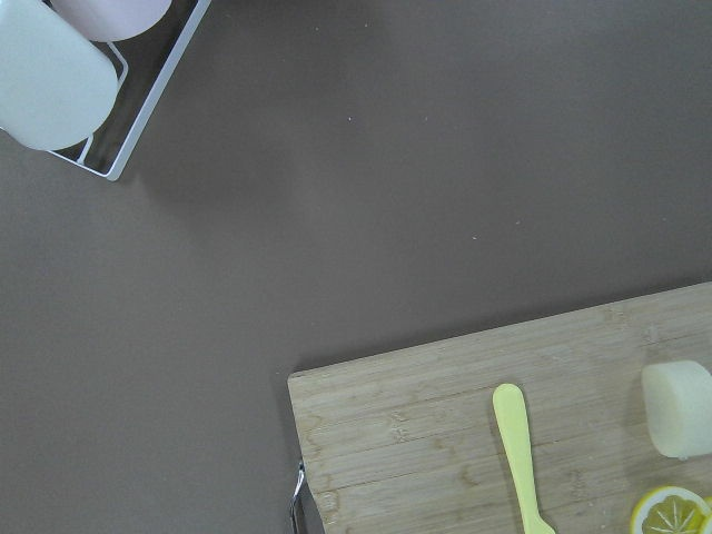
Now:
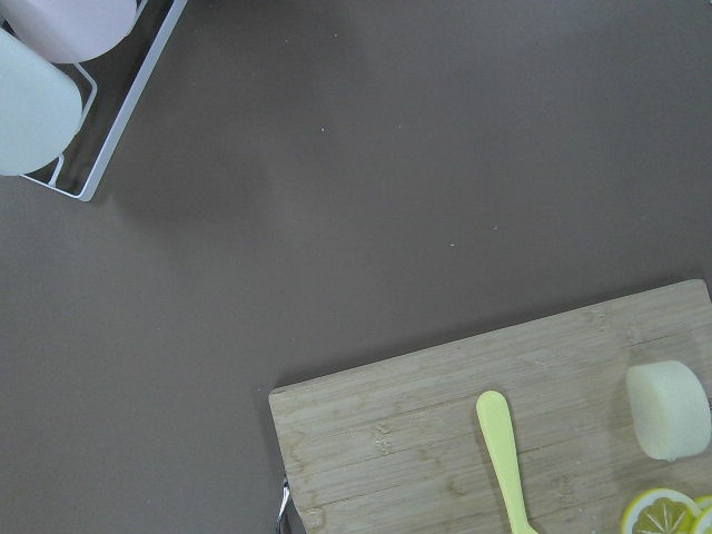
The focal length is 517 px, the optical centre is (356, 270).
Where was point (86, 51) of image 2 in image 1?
[121, 30]
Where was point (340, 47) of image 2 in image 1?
[371, 37]
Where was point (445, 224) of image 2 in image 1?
[468, 217]
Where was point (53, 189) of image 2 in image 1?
[81, 167]
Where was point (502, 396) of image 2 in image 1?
[518, 389]
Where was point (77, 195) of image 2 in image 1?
[104, 174]
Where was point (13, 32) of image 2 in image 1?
[52, 6]
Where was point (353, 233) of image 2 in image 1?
[376, 222]
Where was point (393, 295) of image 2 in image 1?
[413, 285]
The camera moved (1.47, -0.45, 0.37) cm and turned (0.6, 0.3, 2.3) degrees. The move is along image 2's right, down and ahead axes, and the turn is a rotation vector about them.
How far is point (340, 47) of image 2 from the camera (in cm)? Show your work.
In image 1: (371, 37)
Lens distortion: small
With the camera's turn undone = (371, 37) rotated by (-0.6, -0.3, -2.3) degrees = (359, 43)
Disparity in x = 359 - 340 = 19 px
Pixels from centre = 359 - 356 = 3 px
Depth = (focal length × move right - pixels from centre × move ahead) / disparity = (517 × 1.47 - 3 × 0.37) / 19 = (759.99 - 1.11) / 19 = 758.88 / 19 = 39.9 cm
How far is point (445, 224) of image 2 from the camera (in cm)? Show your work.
In image 1: (468, 217)
Lens distortion: small
With the camera's turn undone = (468, 217) rotated by (-0.6, -0.3, -2.3) degrees = (463, 218)
Disparity in x = 463 - 445 = 18 px
Pixels from centre = 463 - 356 = 107 px
Depth = (focal length × move right - pixels from centre × move ahead) / disparity = (517 × 1.47 - 107 × 0.37) / 18 = (759.99 - 39.59) / 18 = 720.4 / 18 = 40.0 cm
